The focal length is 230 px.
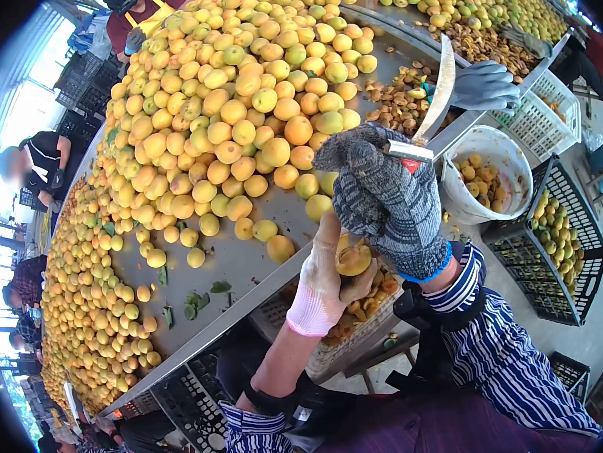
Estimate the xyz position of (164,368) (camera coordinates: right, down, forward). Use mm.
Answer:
(-308, 306, 371)

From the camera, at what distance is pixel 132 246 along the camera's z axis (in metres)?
0.53

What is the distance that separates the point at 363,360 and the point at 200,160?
0.75 m

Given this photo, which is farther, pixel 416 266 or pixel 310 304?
pixel 310 304

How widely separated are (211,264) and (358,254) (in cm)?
32.3

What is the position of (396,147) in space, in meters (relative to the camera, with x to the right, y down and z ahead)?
(0.052, -0.044, 0.116)

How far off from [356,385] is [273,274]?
0.63m

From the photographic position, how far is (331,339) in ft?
2.28

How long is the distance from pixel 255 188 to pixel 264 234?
88 mm

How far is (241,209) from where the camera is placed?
40.1 centimetres

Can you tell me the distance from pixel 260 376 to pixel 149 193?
440 millimetres

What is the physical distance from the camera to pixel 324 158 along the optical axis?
0.13 metres

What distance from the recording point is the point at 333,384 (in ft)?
2.25

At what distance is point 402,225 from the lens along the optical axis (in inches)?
5.26

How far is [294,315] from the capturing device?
0.749 ft

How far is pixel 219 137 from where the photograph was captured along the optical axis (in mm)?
357

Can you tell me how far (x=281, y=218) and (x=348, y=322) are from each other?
1.335 feet

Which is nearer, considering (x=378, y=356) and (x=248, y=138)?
(x=248, y=138)

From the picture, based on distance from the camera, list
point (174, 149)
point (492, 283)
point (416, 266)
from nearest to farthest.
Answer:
point (416, 266) < point (174, 149) < point (492, 283)

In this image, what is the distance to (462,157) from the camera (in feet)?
2.06

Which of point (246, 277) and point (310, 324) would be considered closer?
point (310, 324)

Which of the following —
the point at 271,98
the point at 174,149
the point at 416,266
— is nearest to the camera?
the point at 416,266

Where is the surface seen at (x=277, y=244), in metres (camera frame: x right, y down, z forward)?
(-0.038, 0.028, 0.365)
